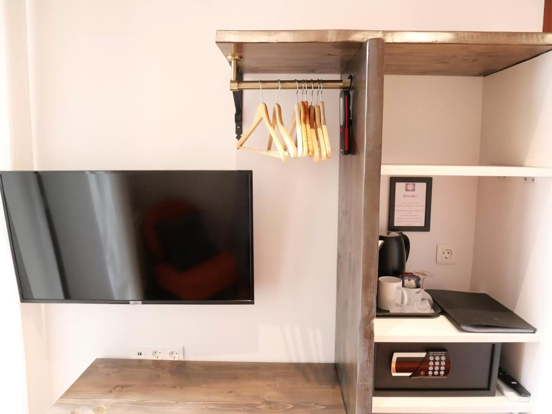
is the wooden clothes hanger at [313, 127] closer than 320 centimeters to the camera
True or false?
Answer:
True
